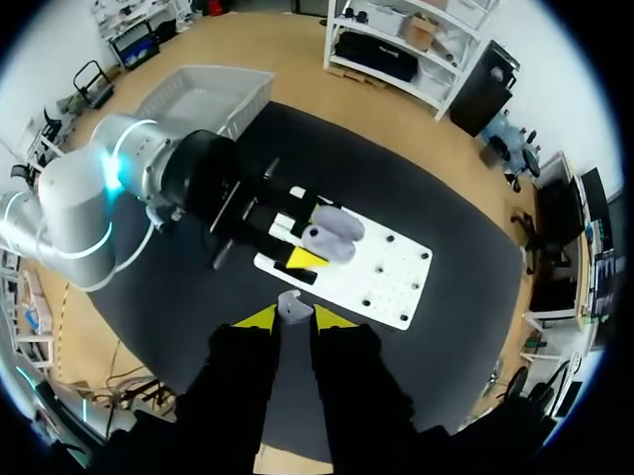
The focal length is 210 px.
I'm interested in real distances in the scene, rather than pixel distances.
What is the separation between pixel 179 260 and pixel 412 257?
429mm

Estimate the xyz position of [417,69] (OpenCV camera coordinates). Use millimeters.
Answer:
(896, -1430, 1238)

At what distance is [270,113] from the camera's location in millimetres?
428

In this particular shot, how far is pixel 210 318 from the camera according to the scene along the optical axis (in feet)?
1.023

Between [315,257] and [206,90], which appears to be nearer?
[315,257]

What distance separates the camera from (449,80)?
116.2 cm

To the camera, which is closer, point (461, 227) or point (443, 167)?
point (461, 227)

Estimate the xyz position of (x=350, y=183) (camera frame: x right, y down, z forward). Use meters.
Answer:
(0.064, -0.104, 0.397)

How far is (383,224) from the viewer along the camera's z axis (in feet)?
1.257

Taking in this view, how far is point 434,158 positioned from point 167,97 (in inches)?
65.44

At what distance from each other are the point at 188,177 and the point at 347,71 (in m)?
2.022

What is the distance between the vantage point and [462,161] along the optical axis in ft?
4.616

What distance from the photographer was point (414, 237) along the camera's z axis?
15.08 inches

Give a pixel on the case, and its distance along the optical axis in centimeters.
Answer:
(333, 233), 18.7 centimeters

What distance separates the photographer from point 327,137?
0.422 m

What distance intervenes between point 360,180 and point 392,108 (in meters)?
1.530

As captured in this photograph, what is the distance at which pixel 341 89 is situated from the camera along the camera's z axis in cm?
145.5

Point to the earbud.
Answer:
(291, 306)

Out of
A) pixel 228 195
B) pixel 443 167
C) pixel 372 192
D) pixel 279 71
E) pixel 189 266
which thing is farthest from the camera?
pixel 279 71
